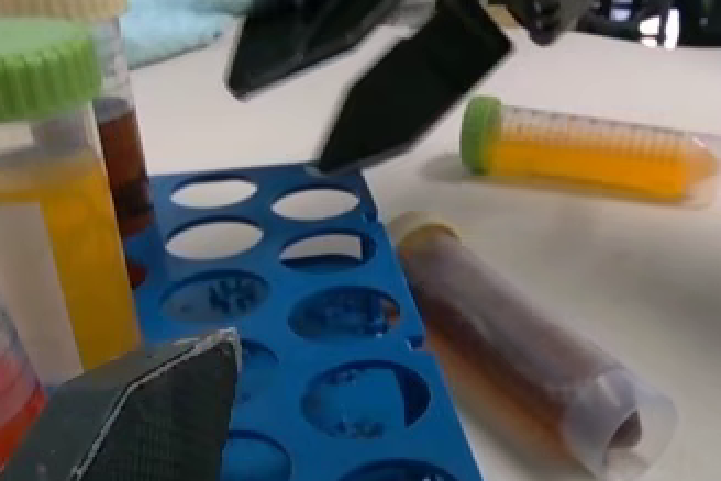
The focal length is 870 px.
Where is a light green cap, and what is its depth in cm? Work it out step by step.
Position in the image: (484, 110)
Endpoints: (469, 168), (487, 98)
Size in pixels = √((487 − 469)² + (168 − 98)²) = 72 px
Actual size ≈ 3.4 cm
Distance from the camera = focal length × actual size ÷ size in pixels = 870 × 3.4 ÷ 72 = 41.1 cm
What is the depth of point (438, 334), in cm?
27.2
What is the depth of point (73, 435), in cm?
6.8
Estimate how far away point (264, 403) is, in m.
0.19
